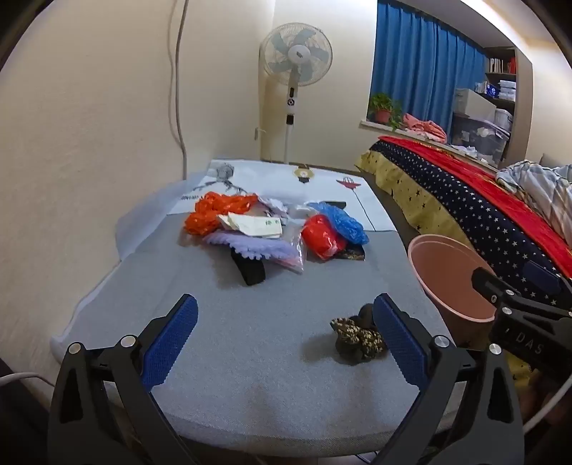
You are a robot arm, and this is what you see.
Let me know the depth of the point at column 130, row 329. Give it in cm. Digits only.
18.6
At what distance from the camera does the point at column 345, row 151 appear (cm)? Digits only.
161.5
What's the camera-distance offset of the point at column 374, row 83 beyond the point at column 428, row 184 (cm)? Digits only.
116.3
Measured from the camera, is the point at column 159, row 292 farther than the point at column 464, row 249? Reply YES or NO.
NO
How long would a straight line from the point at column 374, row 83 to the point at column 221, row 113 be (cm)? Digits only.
198.2
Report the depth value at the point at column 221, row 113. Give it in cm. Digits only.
63.6
